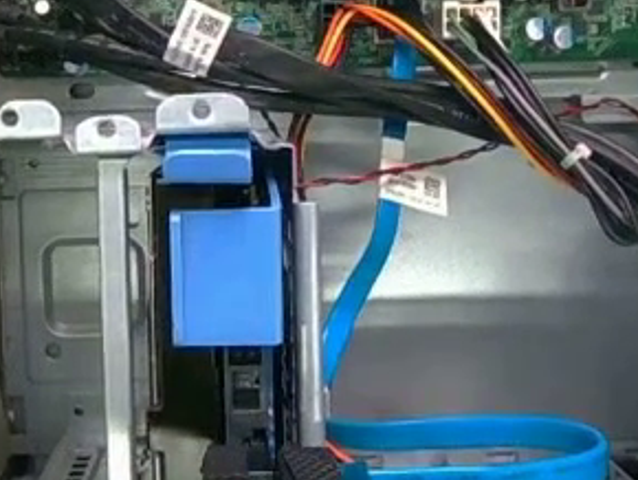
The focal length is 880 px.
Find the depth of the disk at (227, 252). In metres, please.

About 0.166 metres from the camera.

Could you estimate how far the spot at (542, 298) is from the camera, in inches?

Maybe 13.4 inches.

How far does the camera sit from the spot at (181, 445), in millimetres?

About 175 millimetres.

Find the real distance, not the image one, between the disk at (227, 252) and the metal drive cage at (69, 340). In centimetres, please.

About 17.3 centimetres, straight-line.

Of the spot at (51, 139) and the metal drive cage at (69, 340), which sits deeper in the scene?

It would be the metal drive cage at (69, 340).

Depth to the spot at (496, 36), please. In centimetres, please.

Maybe 27.2 centimetres.

